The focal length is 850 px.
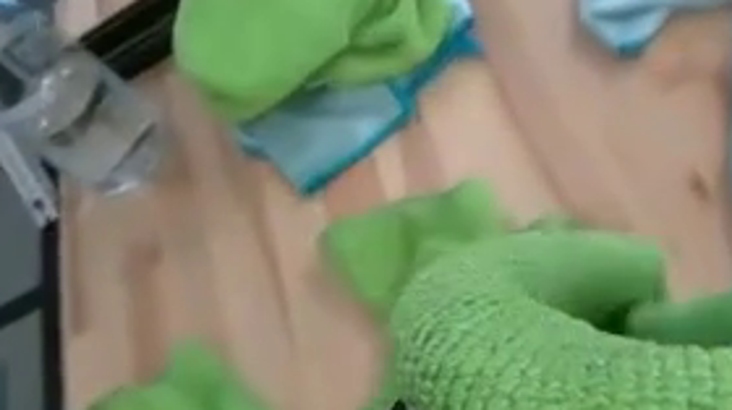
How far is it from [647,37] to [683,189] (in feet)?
0.375

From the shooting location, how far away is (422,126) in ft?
1.924

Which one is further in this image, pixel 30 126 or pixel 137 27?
pixel 137 27

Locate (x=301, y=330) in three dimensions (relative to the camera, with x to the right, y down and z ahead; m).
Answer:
(-0.040, 0.081, 0.546)

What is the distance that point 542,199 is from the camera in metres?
0.509

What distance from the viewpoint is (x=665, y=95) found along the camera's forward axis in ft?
1.657

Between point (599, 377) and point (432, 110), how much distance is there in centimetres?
51.7

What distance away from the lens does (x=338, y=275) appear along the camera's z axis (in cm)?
55.4

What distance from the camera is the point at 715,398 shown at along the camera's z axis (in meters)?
0.077

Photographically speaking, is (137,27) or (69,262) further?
(137,27)

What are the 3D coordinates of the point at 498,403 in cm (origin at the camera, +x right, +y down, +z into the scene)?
(1.3, 1.9, 7.9)

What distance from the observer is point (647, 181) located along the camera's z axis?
1.580 ft

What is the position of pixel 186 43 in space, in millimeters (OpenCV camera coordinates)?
(-122, -110, 601)

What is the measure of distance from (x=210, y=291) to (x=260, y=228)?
56 mm

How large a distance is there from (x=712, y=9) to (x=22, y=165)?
55.2 centimetres

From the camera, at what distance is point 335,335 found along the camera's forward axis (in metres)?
0.531

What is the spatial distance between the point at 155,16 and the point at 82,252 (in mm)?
230

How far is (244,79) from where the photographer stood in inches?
23.21

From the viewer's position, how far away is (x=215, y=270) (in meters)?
0.610
